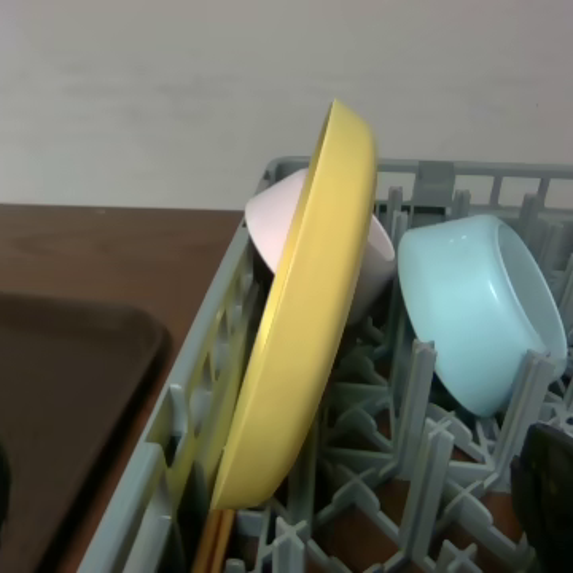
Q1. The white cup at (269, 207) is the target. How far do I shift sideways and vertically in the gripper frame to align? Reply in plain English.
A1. To line the gripper up with the white cup at (269, 207) in its own frame, it should move 0.009 meters to the right and 0.026 meters down.

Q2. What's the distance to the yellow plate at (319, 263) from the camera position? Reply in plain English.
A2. From the viewpoint of this photo, the yellow plate at (319, 263) is 0.163 meters away.

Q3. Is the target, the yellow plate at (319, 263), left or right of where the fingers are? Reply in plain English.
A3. Compared with the jaws, the yellow plate at (319, 263) is off to the right.

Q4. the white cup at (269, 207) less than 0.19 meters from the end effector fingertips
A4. No.

